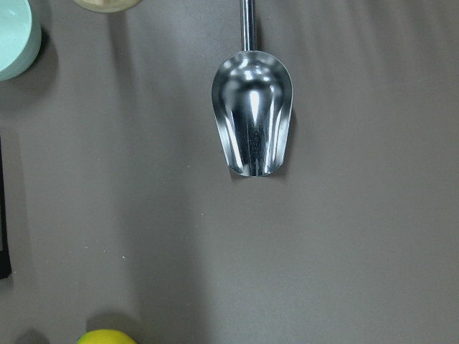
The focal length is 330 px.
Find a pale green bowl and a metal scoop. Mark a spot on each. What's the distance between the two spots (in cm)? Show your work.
Pale green bowl: pixel (19, 25), depth: about 45.9 cm
Metal scoop: pixel (252, 89), depth: about 39.4 cm
Gap in the image plane: about 33.7 cm
Depth gap = 45.9 - 39.4 = 6.5 cm
Distance = sqrt(gap in the image plane^2 + depth gap^2) = sqrt(33.7^2 + 6.5^2) = 34.3 cm
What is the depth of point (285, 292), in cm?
40.4
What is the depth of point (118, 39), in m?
0.45
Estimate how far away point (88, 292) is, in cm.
42.2
